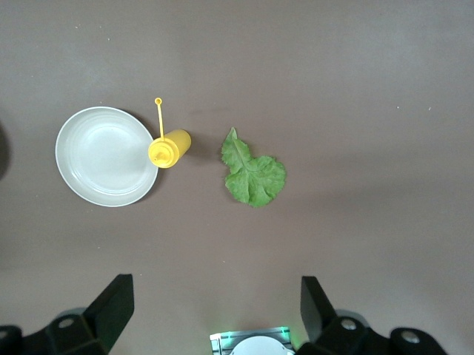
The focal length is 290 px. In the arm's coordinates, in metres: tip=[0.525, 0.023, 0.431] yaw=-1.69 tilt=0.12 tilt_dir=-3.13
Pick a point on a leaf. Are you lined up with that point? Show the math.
Leaf: at (255, 179)
Where the gripper would land: (227, 160)
Error right in the picture ≈ 0.056 m
Error up in the picture ≈ -0.041 m
Picture right, in the arm's axes = (cos(yaw), sin(yaw)) = (cos(-1.69), sin(-1.69)) = (-0.119, -0.993)
Picture up, in the arm's axes = (-sin(yaw), cos(yaw)) = (0.993, -0.119)
Move = error right * picture right + error up * picture up = 0.056 * (-0.119, -0.993) + (-0.041) * (0.993, -0.119) = (-0.047, -0.051) m
Goal = tip + move = (0.525, 0.023) + (-0.047, -0.051) = (0.478, -0.028) m
Length of the move = sqrt((-0.047)^2 + (-0.051)^2) = 0.069 m
Lined up (within 0.02 m)? 0.069 >= 0.02, so no
